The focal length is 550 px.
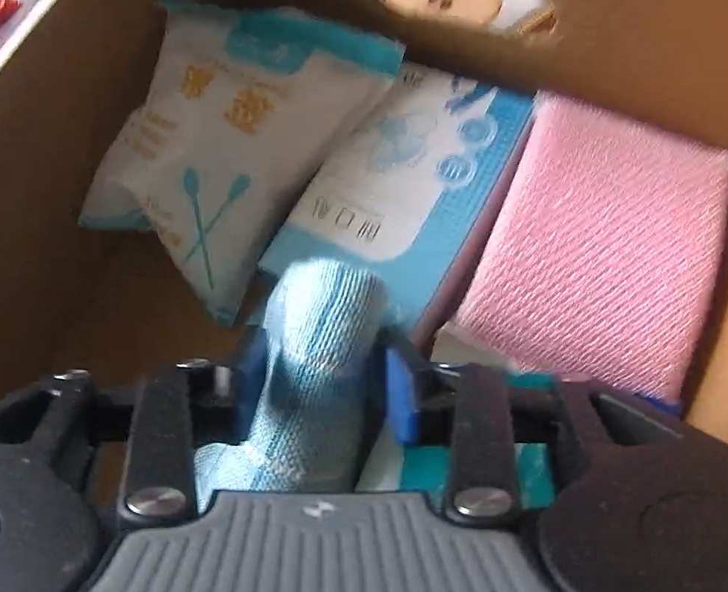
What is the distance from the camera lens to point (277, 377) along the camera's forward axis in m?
0.126

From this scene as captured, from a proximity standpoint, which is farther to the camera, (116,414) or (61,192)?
(61,192)

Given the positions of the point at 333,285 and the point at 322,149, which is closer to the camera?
the point at 333,285

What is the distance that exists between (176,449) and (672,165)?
0.595 ft

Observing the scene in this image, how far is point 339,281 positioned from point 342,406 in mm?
29

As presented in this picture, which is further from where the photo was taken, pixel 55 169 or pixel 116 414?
pixel 55 169

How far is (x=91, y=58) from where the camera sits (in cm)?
19.9

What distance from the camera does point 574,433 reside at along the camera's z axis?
0.244 feet

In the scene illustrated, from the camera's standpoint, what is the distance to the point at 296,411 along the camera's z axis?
0.408 ft

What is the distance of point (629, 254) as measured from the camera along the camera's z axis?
0.164m

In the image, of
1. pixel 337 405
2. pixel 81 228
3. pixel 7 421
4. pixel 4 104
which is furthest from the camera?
pixel 81 228

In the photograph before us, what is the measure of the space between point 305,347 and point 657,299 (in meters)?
0.110

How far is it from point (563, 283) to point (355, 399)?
0.080 meters

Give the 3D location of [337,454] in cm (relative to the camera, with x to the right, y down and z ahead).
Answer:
(-0.6, 3.7, 12.6)

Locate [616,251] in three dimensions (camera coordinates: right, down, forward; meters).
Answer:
(0.081, -0.012, 0.166)

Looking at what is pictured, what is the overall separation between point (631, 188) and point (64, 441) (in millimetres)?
177

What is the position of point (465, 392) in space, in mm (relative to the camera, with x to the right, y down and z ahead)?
(16, 16, 87)

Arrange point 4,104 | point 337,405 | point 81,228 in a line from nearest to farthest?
point 337,405 → point 4,104 → point 81,228

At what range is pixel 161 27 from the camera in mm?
223

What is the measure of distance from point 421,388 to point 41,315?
196mm

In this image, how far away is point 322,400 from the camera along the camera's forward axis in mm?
125

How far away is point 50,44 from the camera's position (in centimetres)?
17.9

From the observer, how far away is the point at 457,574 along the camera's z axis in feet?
0.168
